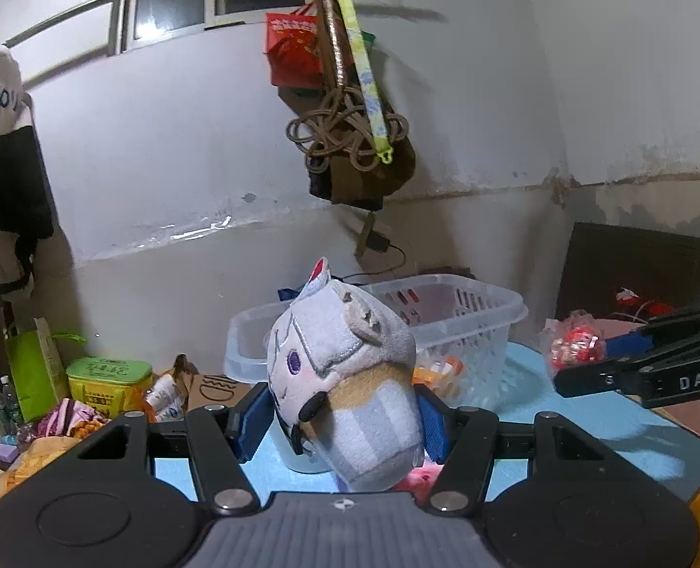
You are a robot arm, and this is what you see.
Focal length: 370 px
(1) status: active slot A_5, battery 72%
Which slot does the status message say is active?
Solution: The active slot is A_5.
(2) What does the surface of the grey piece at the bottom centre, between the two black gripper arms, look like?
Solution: It is covered in fine parallel ridges.
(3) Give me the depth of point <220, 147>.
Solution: 968 millimeters.
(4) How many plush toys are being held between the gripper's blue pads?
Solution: One plush toy is held between the blue pads.
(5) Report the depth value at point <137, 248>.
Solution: 957 millimeters.
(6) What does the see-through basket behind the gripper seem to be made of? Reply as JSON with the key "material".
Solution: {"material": "plastic"}
